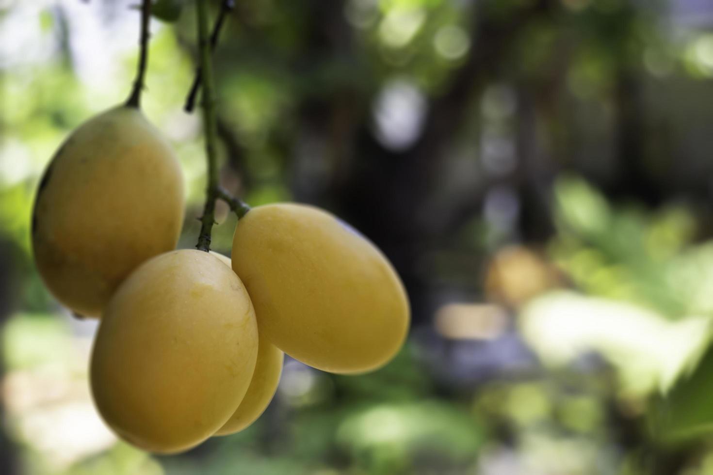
1. How far away from the viewer does the cluster of yellow fruit located at x=195, y=297 sit?
roughly 24.7 centimeters
2. What's your best estimate of how long the cluster of yellow fruit located at x=195, y=297 is?
roughly 10.3 centimeters
3. How wide is the yellow fruit located at x=105, y=207 from the gripper's point of view?
roughly 4.3 centimeters
